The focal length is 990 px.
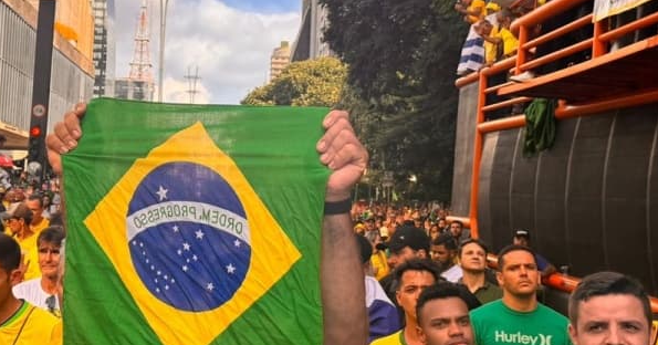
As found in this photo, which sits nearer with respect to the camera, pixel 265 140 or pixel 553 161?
pixel 265 140

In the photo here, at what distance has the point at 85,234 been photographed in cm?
317

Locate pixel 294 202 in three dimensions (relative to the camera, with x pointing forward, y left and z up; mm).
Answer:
(2936, 103, -91)

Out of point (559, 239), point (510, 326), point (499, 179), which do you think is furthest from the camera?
point (499, 179)

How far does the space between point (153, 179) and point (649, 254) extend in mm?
7365

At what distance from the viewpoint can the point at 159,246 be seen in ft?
10.2

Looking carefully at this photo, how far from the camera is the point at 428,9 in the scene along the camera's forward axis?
115 ft

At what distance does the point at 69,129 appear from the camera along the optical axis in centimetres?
319

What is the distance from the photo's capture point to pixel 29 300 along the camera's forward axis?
650 centimetres

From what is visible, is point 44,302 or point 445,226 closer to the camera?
point 44,302

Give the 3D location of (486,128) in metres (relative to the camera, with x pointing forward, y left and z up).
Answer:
(15.81, -2.44, 0.67)

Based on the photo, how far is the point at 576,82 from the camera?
1065cm

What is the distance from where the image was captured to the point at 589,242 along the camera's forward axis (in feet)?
36.3

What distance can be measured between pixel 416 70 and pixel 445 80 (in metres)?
2.01

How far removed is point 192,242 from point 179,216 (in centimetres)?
10

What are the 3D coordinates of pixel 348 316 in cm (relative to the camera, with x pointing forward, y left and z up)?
(290, -6, -42)

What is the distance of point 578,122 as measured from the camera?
11.9 meters

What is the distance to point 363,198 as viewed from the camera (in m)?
58.1

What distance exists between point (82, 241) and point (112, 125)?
1.28ft

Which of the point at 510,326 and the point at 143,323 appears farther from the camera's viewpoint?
the point at 510,326

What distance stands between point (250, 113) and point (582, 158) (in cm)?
903

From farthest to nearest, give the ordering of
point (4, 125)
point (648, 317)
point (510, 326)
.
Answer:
point (4, 125), point (510, 326), point (648, 317)

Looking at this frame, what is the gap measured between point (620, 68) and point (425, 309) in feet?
18.5
